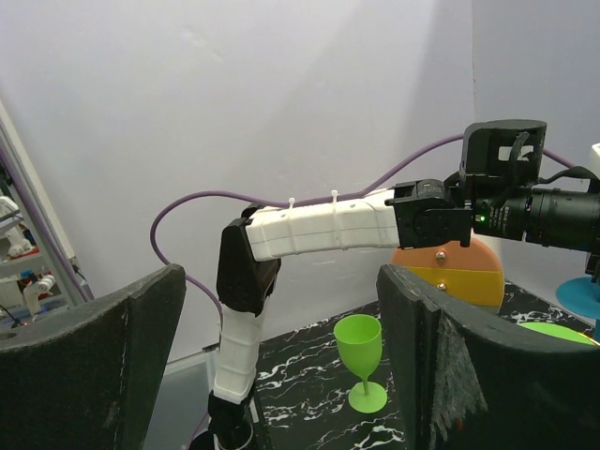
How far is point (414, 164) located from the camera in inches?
37.37

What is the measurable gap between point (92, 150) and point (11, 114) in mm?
143

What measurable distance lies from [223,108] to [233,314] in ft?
1.523

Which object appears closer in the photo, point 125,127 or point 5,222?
point 125,127

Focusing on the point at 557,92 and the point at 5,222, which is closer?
the point at 557,92

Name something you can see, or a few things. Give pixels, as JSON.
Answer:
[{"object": "lime-green plastic wine glass", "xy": [360, 361]}]

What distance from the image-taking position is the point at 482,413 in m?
0.070

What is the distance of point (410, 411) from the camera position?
110 mm

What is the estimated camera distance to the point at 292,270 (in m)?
0.945

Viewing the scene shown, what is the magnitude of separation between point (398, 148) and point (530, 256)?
427mm

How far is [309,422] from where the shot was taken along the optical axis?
0.687 meters

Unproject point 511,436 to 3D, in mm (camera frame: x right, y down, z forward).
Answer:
(38, 37, 65)

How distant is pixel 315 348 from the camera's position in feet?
2.870

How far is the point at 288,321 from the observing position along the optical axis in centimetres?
97.6

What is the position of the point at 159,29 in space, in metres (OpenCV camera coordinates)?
(-0.271, -0.383, 0.703)

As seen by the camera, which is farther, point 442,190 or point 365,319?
point 365,319

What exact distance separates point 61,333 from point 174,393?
34.06 inches

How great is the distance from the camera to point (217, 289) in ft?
1.583
